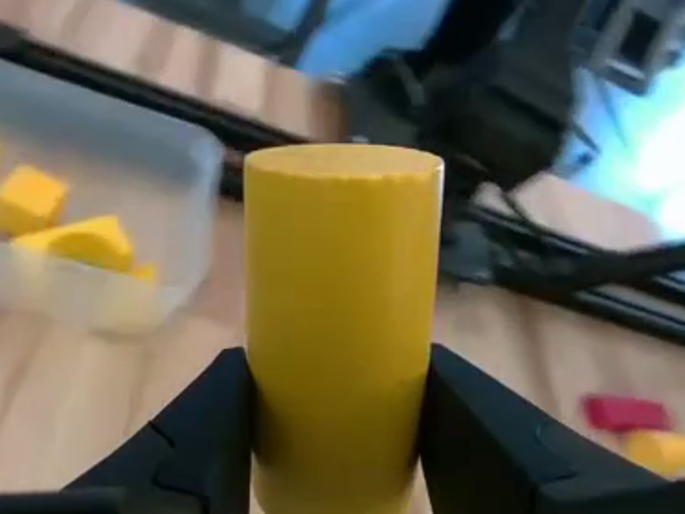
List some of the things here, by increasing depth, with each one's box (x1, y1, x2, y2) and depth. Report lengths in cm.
- yellow cube: [13, 215, 134, 272], 33.3 cm
- red block: [582, 395, 670, 431], 44.5 cm

